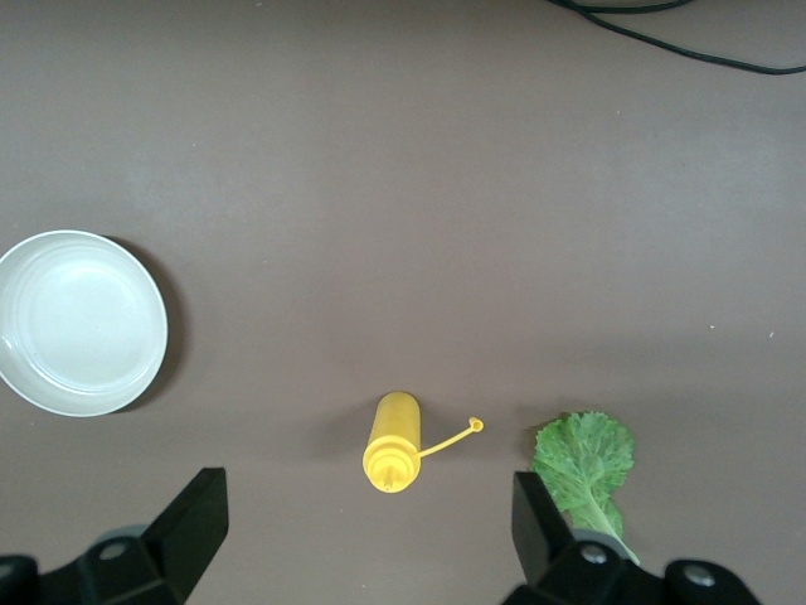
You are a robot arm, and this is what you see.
In the horizontal range covered by the green lettuce leaf seen at (583, 453) and the yellow squeeze bottle seen at (393, 454), is the green lettuce leaf seen at (583, 453) at the right or left end? Answer in JSON. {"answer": "right"}
Is it untrue that the green lettuce leaf seen at (583, 453) is not right of the yellow squeeze bottle seen at (393, 454)? Answer in JSON. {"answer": "yes"}
